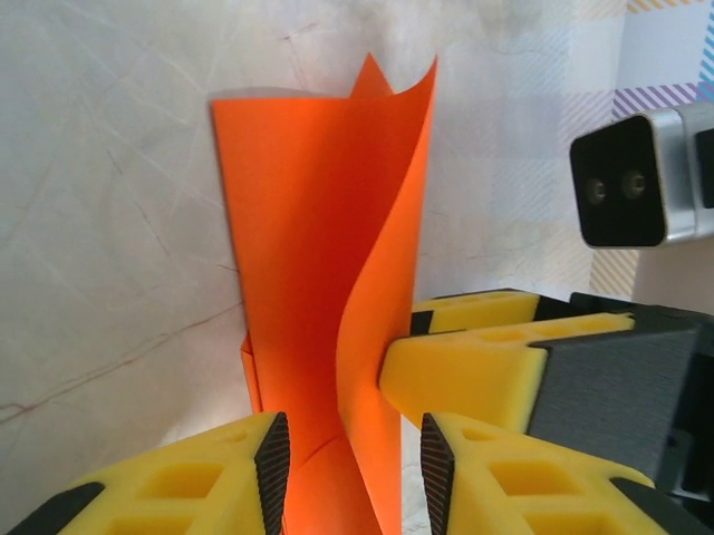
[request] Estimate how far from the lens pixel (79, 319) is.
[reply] approximately 0.075 meters
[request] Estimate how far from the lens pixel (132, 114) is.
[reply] approximately 0.077 meters
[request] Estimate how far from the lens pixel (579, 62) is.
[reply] approximately 0.338 meters
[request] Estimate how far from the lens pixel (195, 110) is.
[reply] approximately 0.087 meters
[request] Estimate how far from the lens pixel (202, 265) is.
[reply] approximately 0.093 meters
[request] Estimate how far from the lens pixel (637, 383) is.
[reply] approximately 0.097 meters
